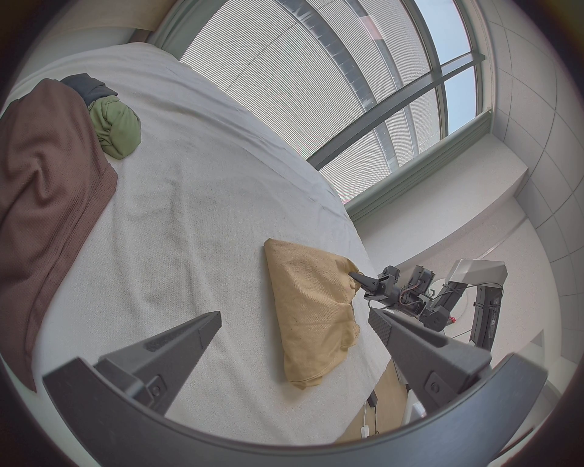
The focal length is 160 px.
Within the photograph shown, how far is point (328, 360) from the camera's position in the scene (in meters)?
0.182

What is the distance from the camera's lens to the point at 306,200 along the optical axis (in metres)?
0.655

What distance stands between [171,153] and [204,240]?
0.622 ft

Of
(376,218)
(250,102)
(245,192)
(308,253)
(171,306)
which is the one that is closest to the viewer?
(171,306)

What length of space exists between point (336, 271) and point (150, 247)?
0.307 metres

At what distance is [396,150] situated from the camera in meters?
1.388

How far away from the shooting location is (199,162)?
0.925 ft

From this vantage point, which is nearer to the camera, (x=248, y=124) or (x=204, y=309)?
(x=204, y=309)

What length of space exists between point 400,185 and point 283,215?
6.233ft

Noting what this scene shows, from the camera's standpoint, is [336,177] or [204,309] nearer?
[204,309]

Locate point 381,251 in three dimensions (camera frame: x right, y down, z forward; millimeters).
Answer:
(1166, 223, 1849)

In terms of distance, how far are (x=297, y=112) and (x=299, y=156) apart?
0.375 meters

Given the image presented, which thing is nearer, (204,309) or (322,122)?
(204,309)

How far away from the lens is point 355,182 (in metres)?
1.676

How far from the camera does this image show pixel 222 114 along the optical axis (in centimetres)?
47.4

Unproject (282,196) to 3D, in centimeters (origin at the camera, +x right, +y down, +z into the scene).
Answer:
(-2.8, -11.7, 48.9)

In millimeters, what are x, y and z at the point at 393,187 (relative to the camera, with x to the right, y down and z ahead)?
(1232, -558, 1661)

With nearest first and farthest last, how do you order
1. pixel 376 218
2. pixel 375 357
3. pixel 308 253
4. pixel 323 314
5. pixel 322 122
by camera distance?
1. pixel 323 314
2. pixel 308 253
3. pixel 375 357
4. pixel 322 122
5. pixel 376 218

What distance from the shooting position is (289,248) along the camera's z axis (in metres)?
0.288

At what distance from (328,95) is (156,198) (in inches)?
54.67

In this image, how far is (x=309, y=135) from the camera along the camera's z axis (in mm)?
1246

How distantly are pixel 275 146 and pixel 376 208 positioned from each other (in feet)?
5.363

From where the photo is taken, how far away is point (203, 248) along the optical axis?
0.690ft
